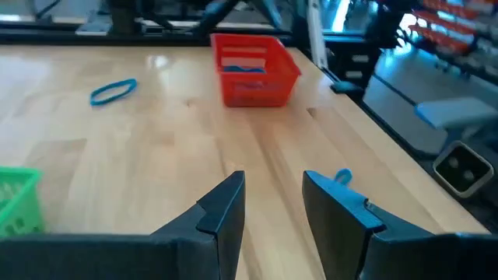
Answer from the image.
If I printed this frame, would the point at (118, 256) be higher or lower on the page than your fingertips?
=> Lower.
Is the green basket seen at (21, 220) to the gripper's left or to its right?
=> Left.
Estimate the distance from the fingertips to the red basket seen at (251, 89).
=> Approximately 9.5 in.
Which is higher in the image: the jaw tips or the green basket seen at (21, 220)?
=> The jaw tips.
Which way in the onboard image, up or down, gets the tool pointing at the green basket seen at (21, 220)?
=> Down.
